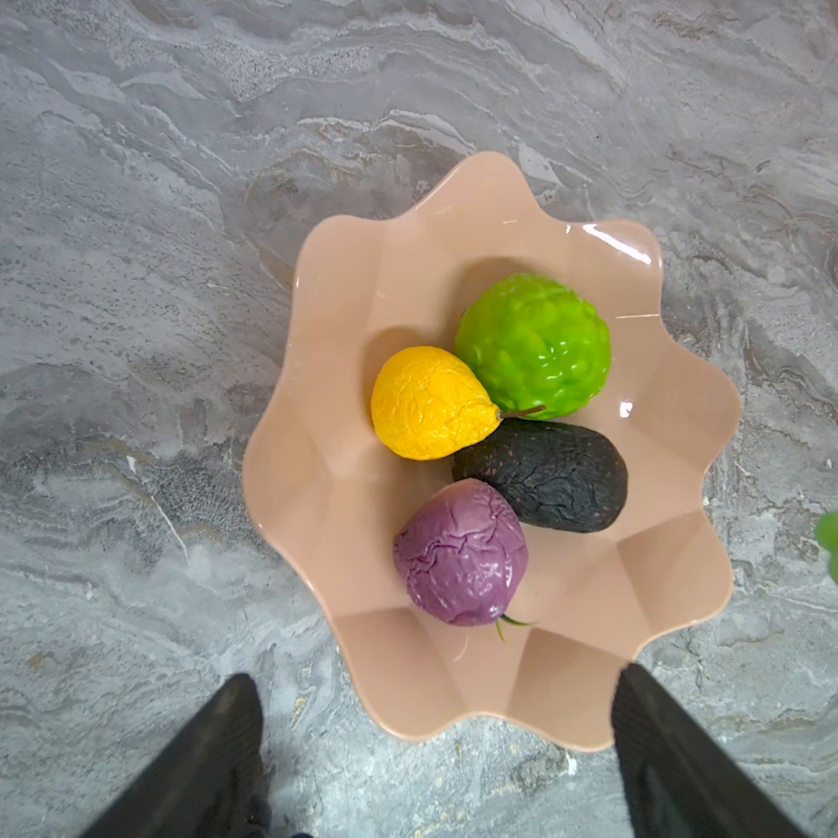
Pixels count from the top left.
If a wipe transition reveals the image starting from the left edge, is the gripper revealed after or before the dark pebbled avocado? -> Before
To centre the dark pebbled avocado, which direction would be productive to pan, left or right? -> Right
